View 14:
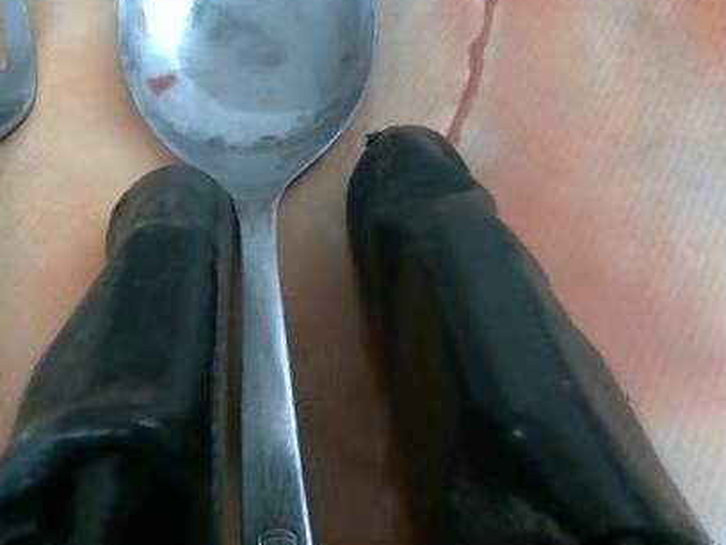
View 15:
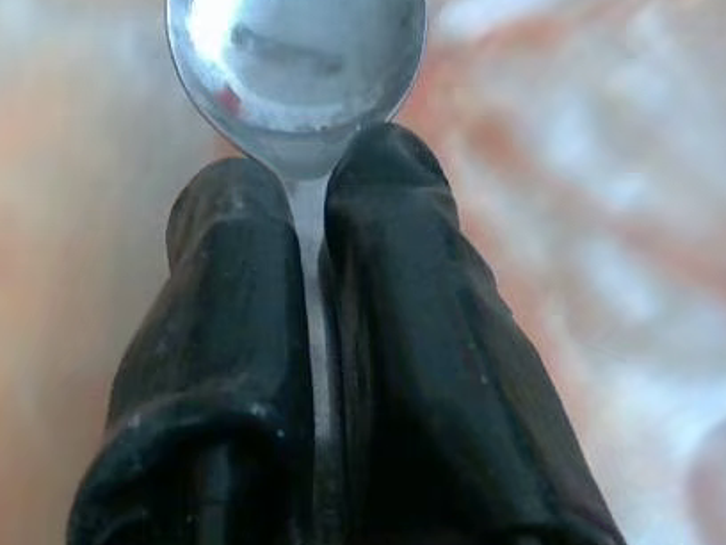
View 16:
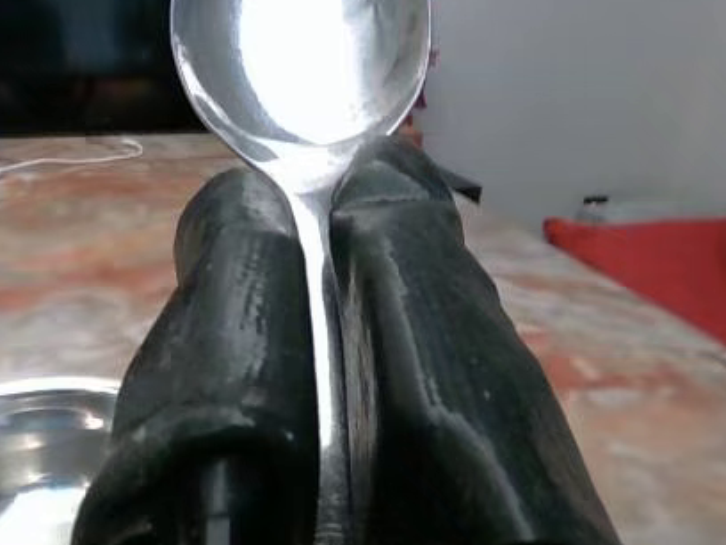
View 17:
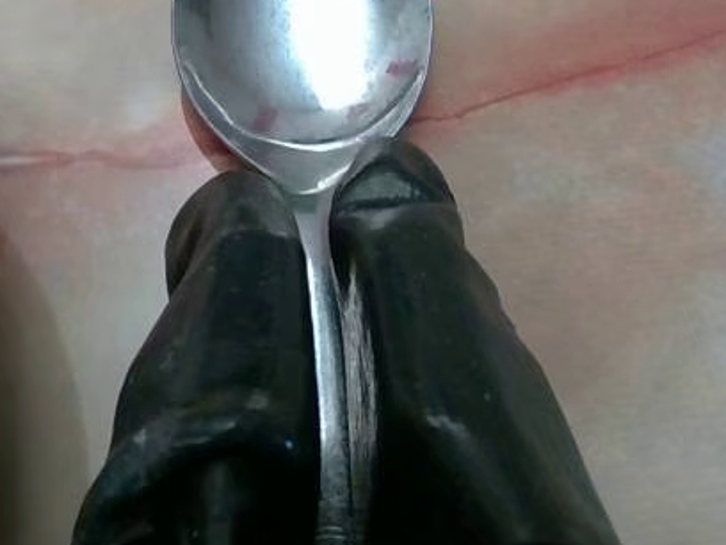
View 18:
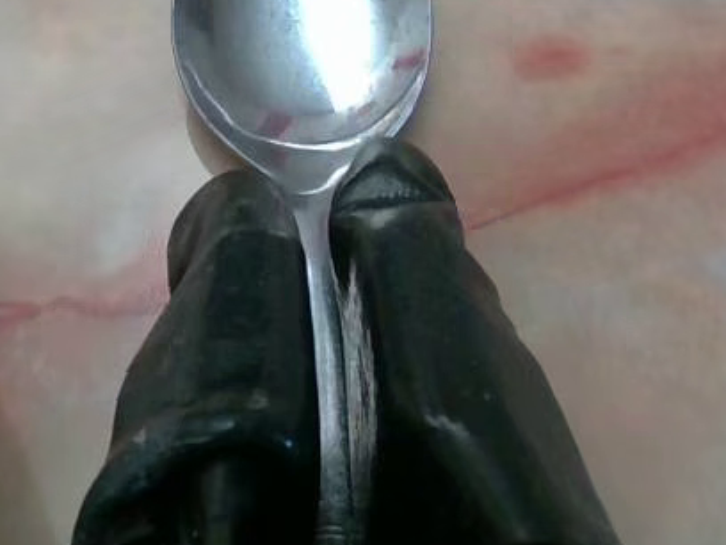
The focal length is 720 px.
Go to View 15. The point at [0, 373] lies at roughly 4.7 in from the camera.
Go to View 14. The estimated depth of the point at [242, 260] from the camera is 3.7 in.
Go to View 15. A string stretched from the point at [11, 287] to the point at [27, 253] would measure 0.3 in.
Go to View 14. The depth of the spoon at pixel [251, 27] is 4.6 in.
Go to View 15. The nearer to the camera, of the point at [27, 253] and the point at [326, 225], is the point at [326, 225].
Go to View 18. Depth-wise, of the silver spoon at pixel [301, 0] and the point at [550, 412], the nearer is the point at [550, 412].
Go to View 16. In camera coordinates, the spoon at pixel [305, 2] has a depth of 4.3 in.
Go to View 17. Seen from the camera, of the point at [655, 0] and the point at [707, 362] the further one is the point at [655, 0].
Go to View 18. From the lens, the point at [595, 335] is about 4.0 in away.
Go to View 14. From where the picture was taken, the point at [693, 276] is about 3.9 in away.
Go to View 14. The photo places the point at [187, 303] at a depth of 2.7 in.
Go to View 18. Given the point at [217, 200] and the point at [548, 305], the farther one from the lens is the point at [548, 305].
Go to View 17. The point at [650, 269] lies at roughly 4.1 in from the camera.
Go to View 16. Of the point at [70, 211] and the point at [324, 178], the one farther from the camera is the point at [70, 211].
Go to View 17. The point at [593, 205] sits 4.3 in from the camera.
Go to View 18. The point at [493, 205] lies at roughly 4.4 in from the camera.
